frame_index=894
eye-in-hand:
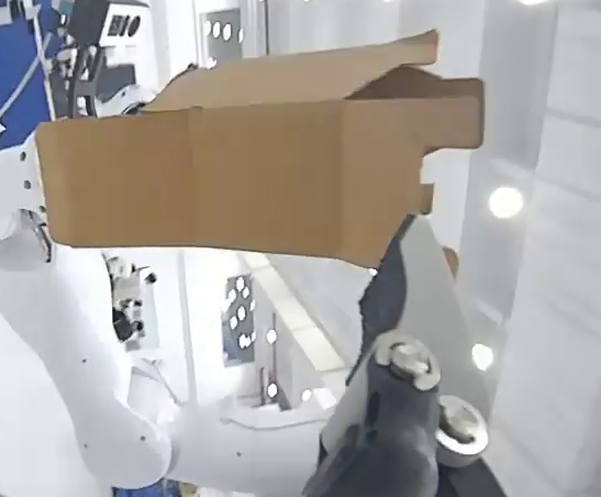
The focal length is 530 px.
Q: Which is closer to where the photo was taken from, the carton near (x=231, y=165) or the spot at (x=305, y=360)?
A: carton near (x=231, y=165)
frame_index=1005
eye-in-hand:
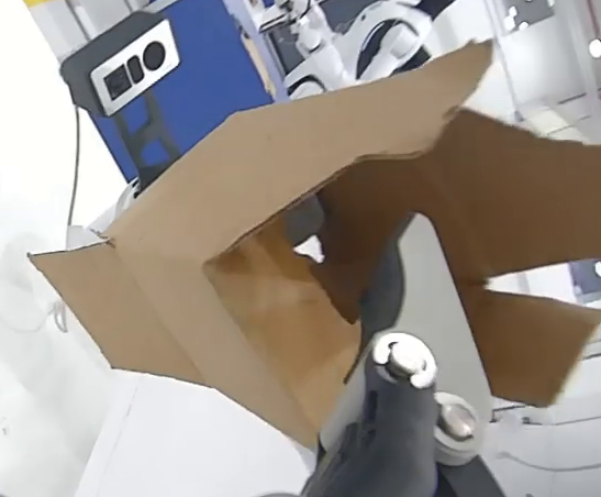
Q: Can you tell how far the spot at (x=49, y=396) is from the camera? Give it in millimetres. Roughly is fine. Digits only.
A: 421
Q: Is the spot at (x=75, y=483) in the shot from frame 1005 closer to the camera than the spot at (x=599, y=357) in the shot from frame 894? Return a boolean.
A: True
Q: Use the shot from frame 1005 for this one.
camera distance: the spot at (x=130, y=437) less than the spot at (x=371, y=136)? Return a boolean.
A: False
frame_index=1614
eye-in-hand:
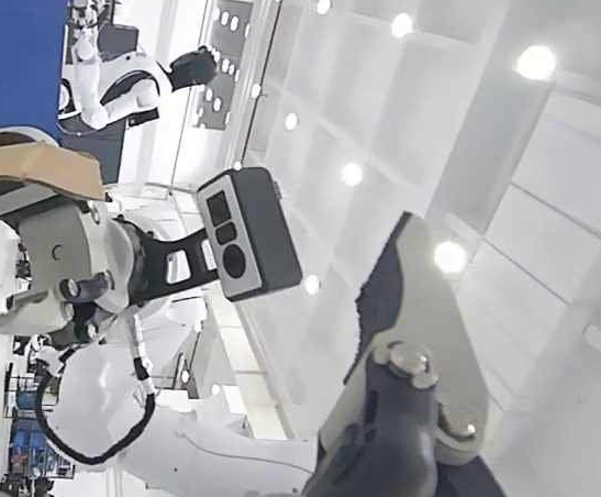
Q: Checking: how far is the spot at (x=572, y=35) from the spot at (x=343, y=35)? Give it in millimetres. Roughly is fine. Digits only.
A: 2502
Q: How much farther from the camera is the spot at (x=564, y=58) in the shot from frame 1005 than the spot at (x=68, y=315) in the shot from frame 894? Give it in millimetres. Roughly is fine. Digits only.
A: 6657
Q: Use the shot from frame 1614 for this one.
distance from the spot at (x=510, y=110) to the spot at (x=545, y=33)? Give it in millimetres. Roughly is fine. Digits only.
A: 696
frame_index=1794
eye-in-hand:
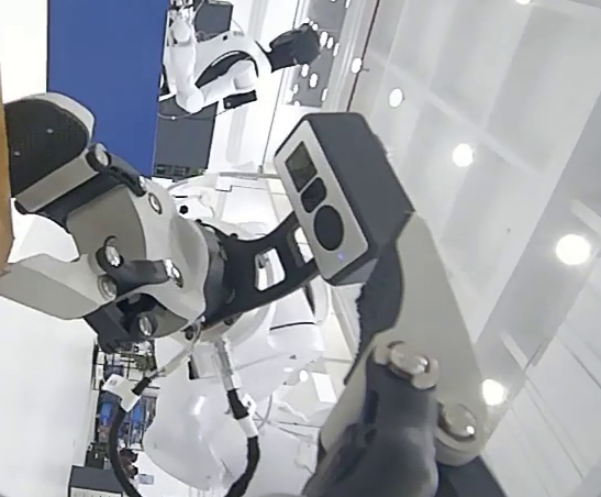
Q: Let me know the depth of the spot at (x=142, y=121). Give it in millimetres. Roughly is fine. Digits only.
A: 1085
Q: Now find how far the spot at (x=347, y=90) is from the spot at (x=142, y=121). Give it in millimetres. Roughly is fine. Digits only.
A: 6924
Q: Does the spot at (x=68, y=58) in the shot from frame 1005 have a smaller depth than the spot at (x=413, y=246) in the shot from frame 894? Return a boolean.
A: False
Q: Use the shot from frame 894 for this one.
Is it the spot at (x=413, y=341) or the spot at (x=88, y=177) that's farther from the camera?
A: spot at (x=88, y=177)
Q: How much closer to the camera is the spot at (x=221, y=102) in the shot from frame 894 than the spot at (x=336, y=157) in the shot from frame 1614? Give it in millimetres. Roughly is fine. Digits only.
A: 6557
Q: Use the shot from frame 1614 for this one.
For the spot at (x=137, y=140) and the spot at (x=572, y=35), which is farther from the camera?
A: spot at (x=137, y=140)
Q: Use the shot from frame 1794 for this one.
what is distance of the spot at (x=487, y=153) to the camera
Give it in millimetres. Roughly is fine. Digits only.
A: 6112
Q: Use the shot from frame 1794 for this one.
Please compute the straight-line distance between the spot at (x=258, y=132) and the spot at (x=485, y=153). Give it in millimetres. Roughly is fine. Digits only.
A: 2675
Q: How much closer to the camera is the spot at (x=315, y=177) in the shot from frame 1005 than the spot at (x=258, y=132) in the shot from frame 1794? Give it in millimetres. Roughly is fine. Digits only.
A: 7109
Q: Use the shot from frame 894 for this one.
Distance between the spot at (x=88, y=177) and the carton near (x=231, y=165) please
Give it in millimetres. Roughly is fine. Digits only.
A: 85
